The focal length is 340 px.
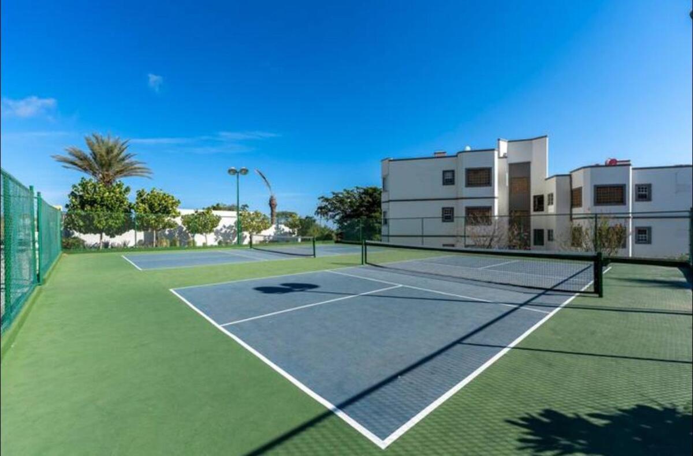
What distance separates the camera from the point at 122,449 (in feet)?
9.48

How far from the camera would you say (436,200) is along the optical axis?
1267 inches

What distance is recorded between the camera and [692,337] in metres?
5.85

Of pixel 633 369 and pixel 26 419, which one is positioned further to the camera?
pixel 633 369

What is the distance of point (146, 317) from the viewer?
7.05m

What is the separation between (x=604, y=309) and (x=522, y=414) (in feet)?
19.4

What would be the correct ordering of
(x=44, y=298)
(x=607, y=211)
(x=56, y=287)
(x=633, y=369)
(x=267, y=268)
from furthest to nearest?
1. (x=607, y=211)
2. (x=267, y=268)
3. (x=56, y=287)
4. (x=44, y=298)
5. (x=633, y=369)

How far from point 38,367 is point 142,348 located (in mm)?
1193

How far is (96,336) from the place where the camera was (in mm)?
5848

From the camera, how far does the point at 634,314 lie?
7.38 metres

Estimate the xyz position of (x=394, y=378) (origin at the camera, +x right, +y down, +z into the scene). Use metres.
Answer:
(0.61, 1.91, 4.28)

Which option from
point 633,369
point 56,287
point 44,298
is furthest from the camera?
point 56,287

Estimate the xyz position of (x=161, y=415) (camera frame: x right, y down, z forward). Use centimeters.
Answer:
(-185, 188, 338)

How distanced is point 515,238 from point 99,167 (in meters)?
34.9

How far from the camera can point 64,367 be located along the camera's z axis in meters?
4.52

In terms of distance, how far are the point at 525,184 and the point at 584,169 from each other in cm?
564

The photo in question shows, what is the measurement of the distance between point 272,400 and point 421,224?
29.0 m

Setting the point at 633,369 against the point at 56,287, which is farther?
the point at 56,287

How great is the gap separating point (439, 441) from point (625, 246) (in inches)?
1063

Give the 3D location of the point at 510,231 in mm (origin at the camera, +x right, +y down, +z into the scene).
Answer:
(12761, 247, 26266)

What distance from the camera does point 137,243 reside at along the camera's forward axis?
90.7 feet

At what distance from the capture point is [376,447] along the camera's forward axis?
2973 mm

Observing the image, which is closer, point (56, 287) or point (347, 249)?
point (56, 287)
